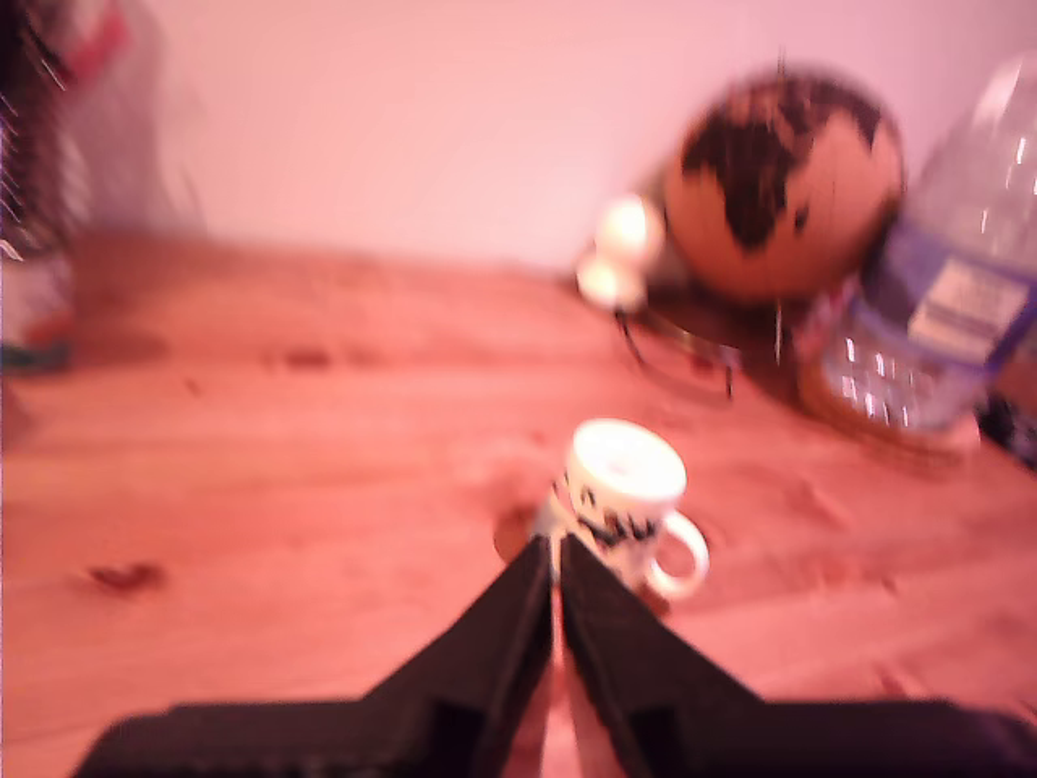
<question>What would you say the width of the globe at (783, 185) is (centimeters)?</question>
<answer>Measured across, the globe at (783, 185) comes to 21.4 cm.</answer>
